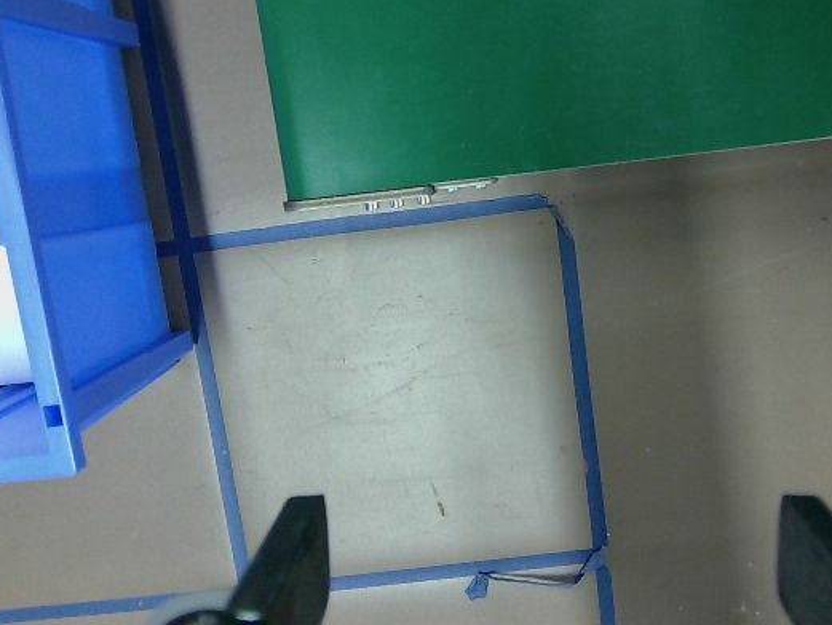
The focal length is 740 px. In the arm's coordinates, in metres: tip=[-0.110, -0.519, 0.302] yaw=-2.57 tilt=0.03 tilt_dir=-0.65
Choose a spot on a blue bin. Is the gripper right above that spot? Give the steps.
Blue bin: at (80, 338)
Going straight down, the gripper lands at: (530, 291)
Error right in the picture ≈ -0.227 m
Error up in the picture ≈ -0.004 m
Picture right, in the arm's axes = (cos(yaw), sin(yaw)) = (cos(-2.57), sin(-2.57)) = (-0.841, -0.541)
Picture up, in the arm's axes = (-sin(yaw), cos(yaw)) = (0.541, -0.841)
Move = error right × picture right + error up × picture up = -0.227 × (-0.841, -0.541) + (-0.004) × (0.541, -0.841) = (0.189, 0.126) m
Goal = tip + move = (-0.110, -0.519) + (0.189, 0.126) = (0.079, -0.393) m
Length of the move = √(0.189² + 0.126²) = 0.227 m
Lined up (within 0.02 m)? 0.227 ≥ 0.02, so no
